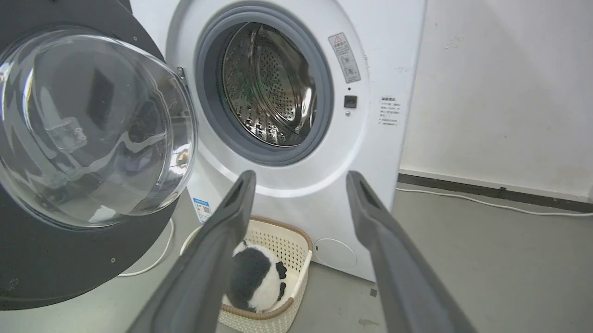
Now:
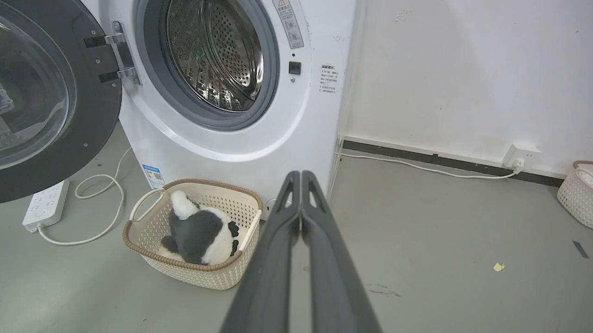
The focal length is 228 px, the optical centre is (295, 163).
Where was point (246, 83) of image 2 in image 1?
[291, 118]
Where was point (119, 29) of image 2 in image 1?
[182, 74]
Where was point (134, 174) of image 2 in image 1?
[184, 207]
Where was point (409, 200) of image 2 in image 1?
[478, 241]
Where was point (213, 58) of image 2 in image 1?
[261, 96]
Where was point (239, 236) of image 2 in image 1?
[287, 278]
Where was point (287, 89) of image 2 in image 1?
[341, 122]
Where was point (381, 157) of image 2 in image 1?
[438, 191]
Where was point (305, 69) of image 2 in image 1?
[361, 102]
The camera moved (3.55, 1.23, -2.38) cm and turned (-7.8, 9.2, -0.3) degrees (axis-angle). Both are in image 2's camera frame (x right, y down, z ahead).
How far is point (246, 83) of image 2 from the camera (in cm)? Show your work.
Same point in image 1: (291, 118)
Lens distortion: small
Corrected for the turn = (291, 118) rotated by (7.8, -9.2, 0.3) degrees = (253, 83)
Disparity in x = 253 - 246 = 7 px, too small to triangulate
Estimated depth ~ 84.4 cm
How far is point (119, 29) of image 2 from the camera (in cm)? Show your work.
Same point in image 1: (182, 74)
Lens distortion: small
Corrected for the turn = (182, 74) rotated by (7.8, -9.2, 0.3) degrees = (122, 23)
Disparity in y = 23 - 29 = -6 px, too small to triangulate
Estimated depth ~ 48.5 cm
